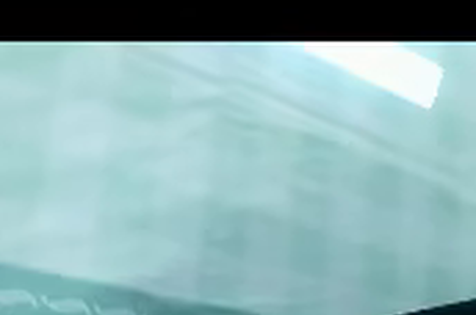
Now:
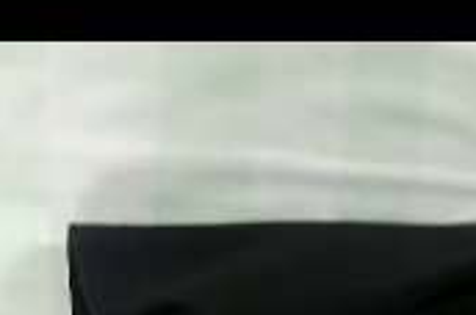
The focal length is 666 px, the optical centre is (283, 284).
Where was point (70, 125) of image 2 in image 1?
out of view
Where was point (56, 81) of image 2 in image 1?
out of view
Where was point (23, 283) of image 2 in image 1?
out of view
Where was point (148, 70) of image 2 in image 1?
out of view
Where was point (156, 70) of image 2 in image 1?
out of view
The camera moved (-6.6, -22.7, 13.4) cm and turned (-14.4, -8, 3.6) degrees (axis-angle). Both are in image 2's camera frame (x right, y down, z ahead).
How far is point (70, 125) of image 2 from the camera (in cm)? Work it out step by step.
In image 1: out of view, so can't triangulate
Depth ≈ 23.4 cm
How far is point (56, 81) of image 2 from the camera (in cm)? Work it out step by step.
In image 1: out of view, so can't triangulate
Depth ≈ 23.0 cm
